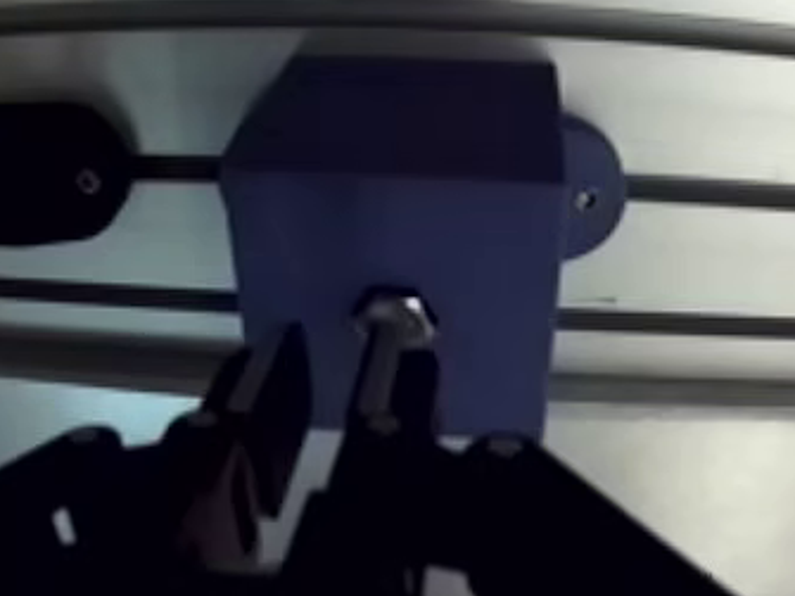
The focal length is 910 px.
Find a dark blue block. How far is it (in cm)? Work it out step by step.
Pixel: (390, 162)
Endpoints: (234, 242), (561, 249)
Span in the image = √((561 − 234)² + (249 − 242)²) = 327 px
True span ≈ 7.3 cm
Distance from the camera = focal length × true span ÷ span in the image = 910 × 7.3 ÷ 327 = 20.3 cm
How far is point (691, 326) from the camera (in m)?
0.30
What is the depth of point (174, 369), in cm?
30.7
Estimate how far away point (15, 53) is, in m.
0.24
